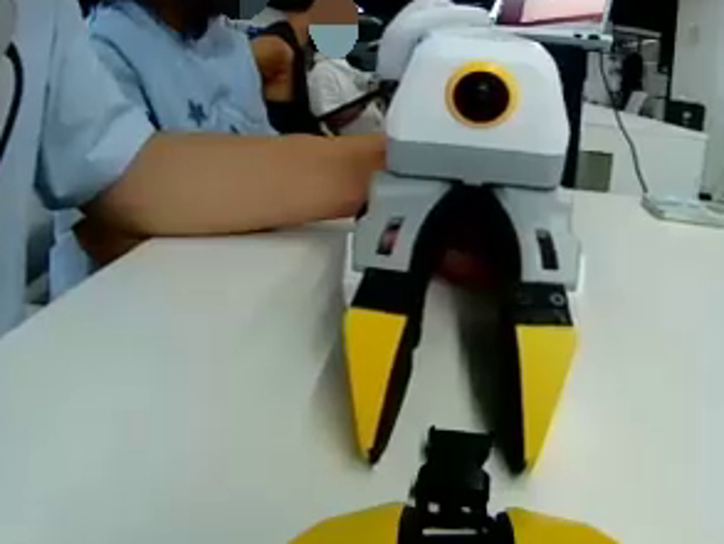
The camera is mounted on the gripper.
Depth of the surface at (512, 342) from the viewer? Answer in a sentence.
The distance from the camera to the surface at (512, 342) is 16.0 centimetres.
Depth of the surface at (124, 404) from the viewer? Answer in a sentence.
The distance from the camera to the surface at (124, 404) is 17.1 centimetres.
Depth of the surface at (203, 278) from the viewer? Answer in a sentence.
The distance from the camera to the surface at (203, 278) is 28.5 centimetres.
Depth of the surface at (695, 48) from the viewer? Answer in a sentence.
The distance from the camera to the surface at (695, 48) is 393.6 centimetres.
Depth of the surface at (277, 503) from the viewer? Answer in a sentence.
The distance from the camera to the surface at (277, 503) is 13.0 centimetres.
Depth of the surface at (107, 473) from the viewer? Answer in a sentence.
The distance from the camera to the surface at (107, 473) is 13.7 centimetres.
